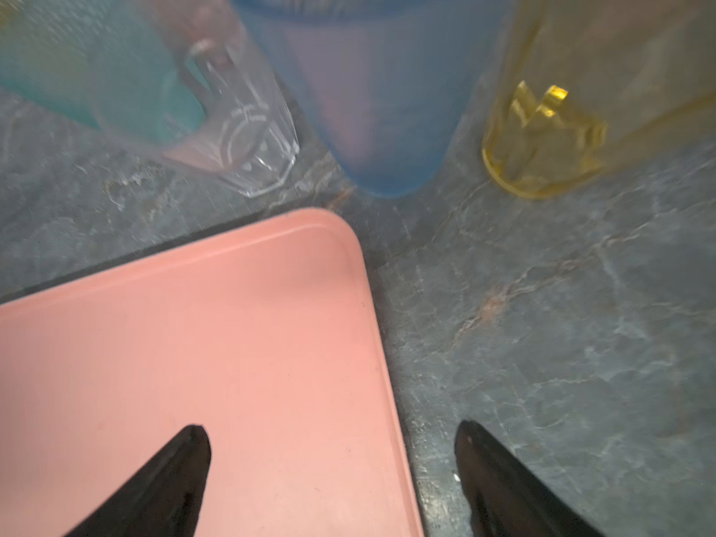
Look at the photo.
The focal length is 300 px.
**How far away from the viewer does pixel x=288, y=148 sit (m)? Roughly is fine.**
0.20 metres

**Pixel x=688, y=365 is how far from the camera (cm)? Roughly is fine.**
17 centimetres

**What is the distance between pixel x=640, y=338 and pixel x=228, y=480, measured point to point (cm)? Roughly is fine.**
25 centimetres

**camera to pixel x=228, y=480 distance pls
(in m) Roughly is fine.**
0.19 metres

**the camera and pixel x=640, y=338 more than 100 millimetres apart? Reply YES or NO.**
YES

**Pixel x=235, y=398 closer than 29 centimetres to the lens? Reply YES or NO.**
YES

